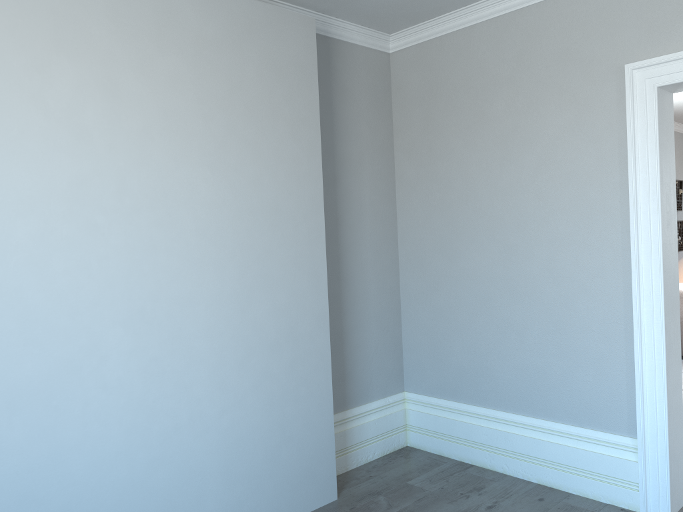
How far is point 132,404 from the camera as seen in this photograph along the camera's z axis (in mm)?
2437

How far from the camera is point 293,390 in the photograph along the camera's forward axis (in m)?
3.02

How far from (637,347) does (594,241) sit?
1.85ft

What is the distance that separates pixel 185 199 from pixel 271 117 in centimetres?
64

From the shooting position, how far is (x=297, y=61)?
121 inches

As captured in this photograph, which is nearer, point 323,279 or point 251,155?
point 251,155

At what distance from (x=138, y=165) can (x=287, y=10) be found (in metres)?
1.19

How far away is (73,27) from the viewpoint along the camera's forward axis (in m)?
2.30

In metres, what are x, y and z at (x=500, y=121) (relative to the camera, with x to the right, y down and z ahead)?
(0.92, -0.76, 3.41)

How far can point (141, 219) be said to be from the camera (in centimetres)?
247

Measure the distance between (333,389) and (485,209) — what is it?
1415 mm

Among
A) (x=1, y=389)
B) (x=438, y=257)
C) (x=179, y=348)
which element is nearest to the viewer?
(x=1, y=389)

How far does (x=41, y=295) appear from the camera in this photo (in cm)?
220

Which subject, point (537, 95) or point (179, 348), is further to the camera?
point (537, 95)

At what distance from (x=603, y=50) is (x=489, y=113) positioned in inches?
27.5

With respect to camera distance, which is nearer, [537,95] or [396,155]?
[537,95]

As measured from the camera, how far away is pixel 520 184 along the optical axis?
11.0 feet

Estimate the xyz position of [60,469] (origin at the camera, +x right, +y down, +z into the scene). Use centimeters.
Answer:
(-106, 82, 224)

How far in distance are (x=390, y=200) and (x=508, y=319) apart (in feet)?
3.67

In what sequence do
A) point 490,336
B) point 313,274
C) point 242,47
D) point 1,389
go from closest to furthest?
1. point 1,389
2. point 242,47
3. point 313,274
4. point 490,336

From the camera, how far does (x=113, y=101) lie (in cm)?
240

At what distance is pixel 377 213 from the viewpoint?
3.88m

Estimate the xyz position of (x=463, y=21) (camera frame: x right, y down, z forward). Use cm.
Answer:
(73, -138, 353)
